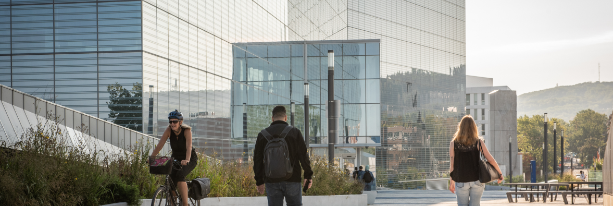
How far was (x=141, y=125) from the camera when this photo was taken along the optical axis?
15.4 metres

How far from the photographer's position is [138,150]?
8.78 metres

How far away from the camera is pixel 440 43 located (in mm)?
48000

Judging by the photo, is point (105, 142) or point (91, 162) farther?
point (105, 142)

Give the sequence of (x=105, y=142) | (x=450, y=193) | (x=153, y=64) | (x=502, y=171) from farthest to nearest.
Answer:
(x=502, y=171) → (x=450, y=193) → (x=153, y=64) → (x=105, y=142)

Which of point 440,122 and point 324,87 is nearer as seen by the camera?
point 324,87

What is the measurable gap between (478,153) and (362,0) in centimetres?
3637

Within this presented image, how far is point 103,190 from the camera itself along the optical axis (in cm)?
713

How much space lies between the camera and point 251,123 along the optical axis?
90.5 ft

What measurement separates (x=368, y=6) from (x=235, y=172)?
33.0 meters

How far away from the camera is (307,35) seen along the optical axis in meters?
36.0

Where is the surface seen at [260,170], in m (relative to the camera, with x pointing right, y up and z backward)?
(-0.51, -0.75, -5.83)

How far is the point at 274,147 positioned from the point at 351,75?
28.2 m

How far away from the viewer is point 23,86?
1588 centimetres

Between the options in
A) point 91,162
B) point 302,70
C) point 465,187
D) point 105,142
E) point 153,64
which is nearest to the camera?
point 465,187

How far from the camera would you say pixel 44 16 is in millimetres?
16109

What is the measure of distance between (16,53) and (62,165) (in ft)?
37.1

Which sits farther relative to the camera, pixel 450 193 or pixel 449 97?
pixel 449 97

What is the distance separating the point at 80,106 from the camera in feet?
50.8

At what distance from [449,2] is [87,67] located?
40.5 meters

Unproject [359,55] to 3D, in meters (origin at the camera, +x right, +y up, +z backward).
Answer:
(3.33, 3.04, -33.28)

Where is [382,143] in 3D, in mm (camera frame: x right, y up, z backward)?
(5919, -3162, -40875)

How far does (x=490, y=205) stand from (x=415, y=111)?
29.8 m
